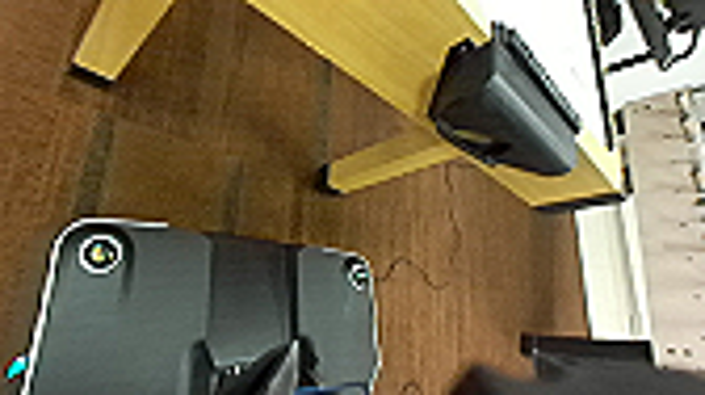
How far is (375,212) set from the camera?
1416 mm

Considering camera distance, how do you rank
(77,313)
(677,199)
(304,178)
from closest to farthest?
(77,313), (304,178), (677,199)

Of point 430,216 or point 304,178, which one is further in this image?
point 430,216

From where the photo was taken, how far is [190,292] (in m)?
0.638

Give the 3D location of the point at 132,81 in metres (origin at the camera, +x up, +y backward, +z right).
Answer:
(0.277, -0.909, -0.525)

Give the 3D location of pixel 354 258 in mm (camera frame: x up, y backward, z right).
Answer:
(-147, -925, 5)

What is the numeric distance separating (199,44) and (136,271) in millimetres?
718

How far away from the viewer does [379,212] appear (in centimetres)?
143.0

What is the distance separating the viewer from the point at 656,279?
174.0 cm

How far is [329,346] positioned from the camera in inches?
31.72

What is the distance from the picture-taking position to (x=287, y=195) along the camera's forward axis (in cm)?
115.5

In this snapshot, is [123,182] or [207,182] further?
[207,182]

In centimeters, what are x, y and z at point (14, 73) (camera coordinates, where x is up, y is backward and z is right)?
(24.8, -76.0, -67.4)

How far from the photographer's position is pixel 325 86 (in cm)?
137.4

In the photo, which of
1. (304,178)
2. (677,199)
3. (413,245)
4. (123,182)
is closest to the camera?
(123,182)

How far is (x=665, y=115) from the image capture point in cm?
199.1

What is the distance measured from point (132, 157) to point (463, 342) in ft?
4.650

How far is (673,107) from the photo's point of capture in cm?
198.1

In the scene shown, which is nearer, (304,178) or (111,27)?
(111,27)

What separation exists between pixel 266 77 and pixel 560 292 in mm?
2258

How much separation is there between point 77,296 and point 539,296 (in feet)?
7.484

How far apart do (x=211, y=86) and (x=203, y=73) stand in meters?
0.039

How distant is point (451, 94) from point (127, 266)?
1.745ft
